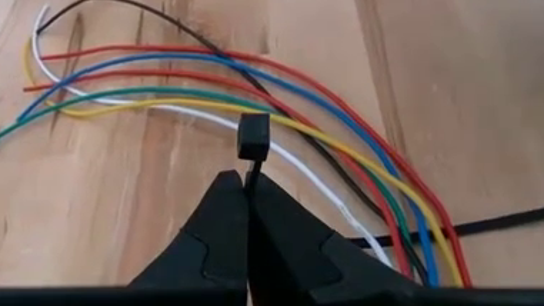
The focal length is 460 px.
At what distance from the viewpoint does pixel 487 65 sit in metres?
0.21

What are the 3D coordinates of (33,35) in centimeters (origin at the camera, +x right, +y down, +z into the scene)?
(-15.1, -7.4, 27.0)

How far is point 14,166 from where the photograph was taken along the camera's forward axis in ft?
0.68

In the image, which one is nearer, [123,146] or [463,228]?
[463,228]

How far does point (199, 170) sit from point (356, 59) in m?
0.09

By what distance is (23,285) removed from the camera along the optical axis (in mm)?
175

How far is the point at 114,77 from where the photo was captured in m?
0.23

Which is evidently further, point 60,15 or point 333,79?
point 60,15

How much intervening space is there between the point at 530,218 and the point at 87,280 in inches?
6.06

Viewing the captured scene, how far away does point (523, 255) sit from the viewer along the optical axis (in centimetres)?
15.9

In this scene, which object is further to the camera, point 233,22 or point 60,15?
point 60,15

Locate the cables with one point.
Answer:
(212,95)

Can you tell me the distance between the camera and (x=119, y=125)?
0.21 meters

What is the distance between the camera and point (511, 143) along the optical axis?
18.3 cm

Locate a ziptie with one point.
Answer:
[253,135]

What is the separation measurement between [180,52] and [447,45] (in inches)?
5.08

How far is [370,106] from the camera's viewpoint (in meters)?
0.20

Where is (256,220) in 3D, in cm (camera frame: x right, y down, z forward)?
(-0.3, 1.2, 8.4)

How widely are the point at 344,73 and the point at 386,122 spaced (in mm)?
33
